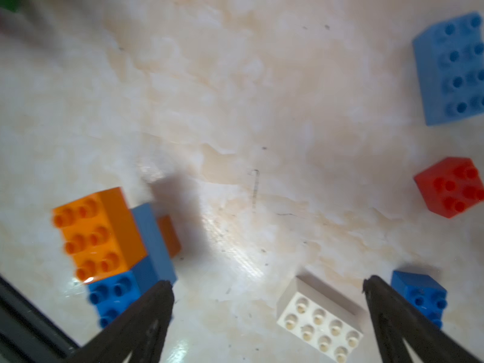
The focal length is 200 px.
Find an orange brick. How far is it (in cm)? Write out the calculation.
Pixel: (95, 222)
Opposite edges: (84, 197), (114, 275)
Size in pixels = sqrt((114 - 84)^2 + (275 - 197)^2) = 84 px
Actual size: about 4.7 cm
Depth = focal length * actual size / size in pixels = 200 * 4.7 / 84 = 11.2 cm
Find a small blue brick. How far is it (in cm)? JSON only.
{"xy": [113, 292], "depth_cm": 12.3}
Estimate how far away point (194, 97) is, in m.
0.168
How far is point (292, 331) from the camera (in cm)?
16.6
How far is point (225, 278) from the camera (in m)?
0.183
